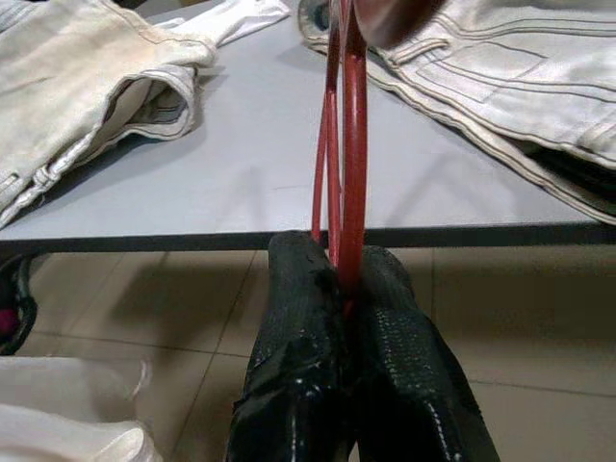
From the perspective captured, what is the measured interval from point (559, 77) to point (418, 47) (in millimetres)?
116

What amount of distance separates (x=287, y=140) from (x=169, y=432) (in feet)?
2.83

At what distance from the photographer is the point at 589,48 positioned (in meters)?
0.22

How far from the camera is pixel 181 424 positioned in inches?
36.04

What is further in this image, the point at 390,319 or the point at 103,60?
the point at 103,60

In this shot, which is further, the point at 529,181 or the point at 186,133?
the point at 186,133

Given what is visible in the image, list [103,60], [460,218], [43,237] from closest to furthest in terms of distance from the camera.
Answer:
1. [460,218]
2. [43,237]
3. [103,60]

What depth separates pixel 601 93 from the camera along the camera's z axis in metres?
0.19

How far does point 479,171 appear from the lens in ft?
0.75

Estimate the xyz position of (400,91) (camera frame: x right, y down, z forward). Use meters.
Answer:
(0.072, -0.105, 0.301)

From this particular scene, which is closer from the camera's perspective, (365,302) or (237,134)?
(365,302)

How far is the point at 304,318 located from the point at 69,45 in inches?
20.59

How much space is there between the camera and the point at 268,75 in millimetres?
419

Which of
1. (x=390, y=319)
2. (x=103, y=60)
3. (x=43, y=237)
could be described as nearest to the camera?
(x=390, y=319)

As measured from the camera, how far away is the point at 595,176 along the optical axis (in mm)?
190

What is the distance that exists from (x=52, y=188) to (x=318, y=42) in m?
0.31

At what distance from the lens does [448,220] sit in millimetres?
209

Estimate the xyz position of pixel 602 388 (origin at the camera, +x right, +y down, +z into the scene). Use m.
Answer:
(0.593, 0.321, 0.787)

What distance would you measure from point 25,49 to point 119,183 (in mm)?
243

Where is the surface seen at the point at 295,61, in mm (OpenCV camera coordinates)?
(-12, -183, 428)

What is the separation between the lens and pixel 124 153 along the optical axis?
37.0cm

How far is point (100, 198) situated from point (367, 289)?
1.030ft

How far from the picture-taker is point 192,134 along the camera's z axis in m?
0.36
